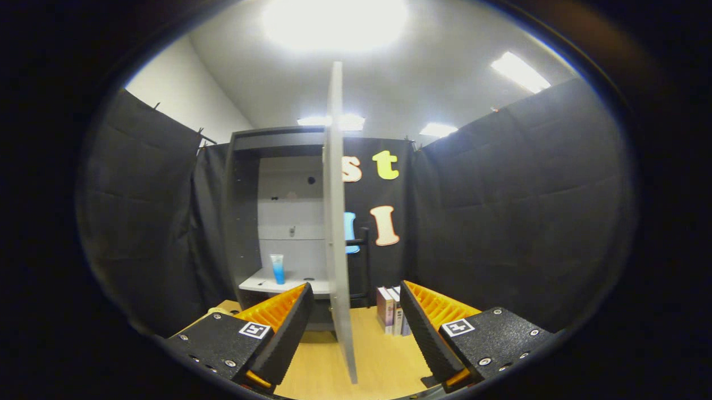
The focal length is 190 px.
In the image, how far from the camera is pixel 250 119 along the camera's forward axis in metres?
2.800

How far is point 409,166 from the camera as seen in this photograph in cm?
141.6

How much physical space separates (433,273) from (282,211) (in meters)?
1.000

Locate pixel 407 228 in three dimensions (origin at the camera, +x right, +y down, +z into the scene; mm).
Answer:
(366, 225, 1262)

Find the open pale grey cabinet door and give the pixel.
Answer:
[335, 221]

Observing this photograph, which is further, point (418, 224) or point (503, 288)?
point (418, 224)

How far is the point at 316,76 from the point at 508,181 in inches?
99.35

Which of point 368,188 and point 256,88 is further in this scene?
point 256,88

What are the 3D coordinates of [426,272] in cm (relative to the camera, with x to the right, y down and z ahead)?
(47.2, 55.6, 109.2)

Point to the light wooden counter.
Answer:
(382, 357)

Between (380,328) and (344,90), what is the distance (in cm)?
297.3

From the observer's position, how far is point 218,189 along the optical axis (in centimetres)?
110.5

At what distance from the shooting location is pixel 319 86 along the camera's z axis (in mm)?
2143

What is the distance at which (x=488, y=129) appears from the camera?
79.2 centimetres

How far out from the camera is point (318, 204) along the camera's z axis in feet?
2.759

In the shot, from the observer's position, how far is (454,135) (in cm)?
104.9

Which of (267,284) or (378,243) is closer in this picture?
(267,284)

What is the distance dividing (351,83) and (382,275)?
260.6cm

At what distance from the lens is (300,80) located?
1.972 metres

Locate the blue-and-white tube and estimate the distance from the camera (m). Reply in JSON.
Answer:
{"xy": [277, 268], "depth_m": 0.577}
